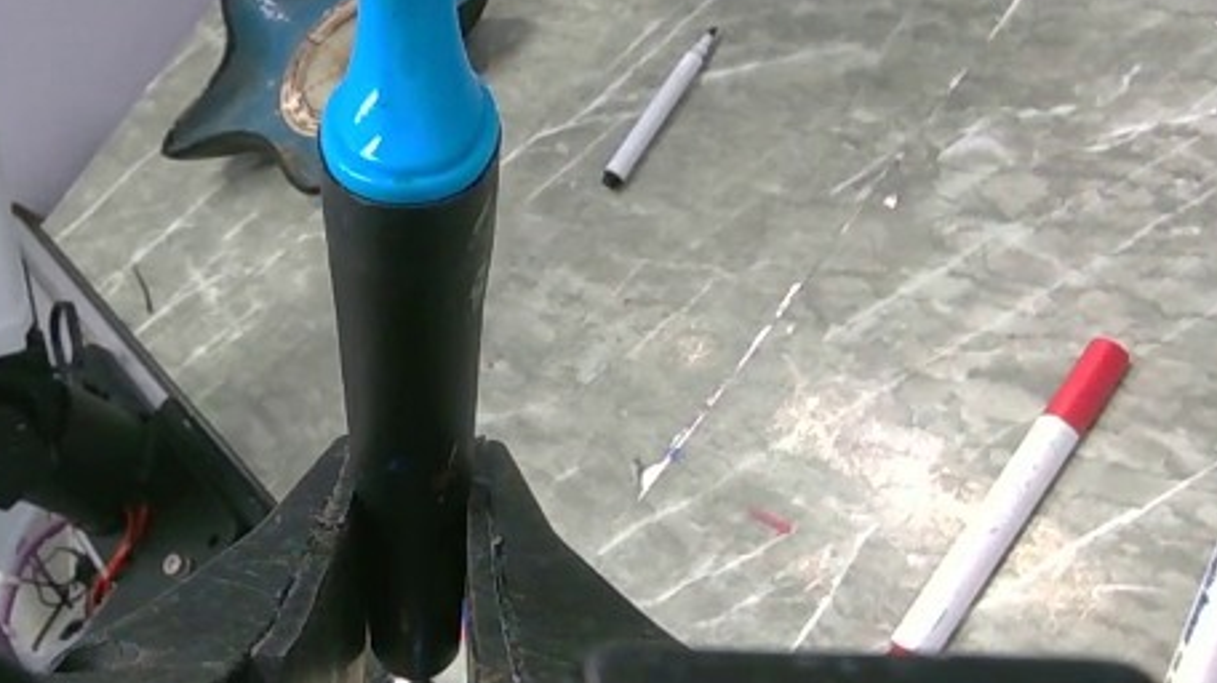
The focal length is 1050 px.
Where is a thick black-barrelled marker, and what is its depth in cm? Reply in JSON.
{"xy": [409, 140], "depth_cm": 8.9}
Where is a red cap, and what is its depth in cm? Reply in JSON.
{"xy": [1103, 366], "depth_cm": 32.3}
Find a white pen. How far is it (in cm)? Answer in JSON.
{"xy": [652, 121], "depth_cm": 46.8}
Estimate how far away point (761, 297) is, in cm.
40.8
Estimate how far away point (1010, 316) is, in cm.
35.4
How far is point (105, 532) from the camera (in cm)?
53.8
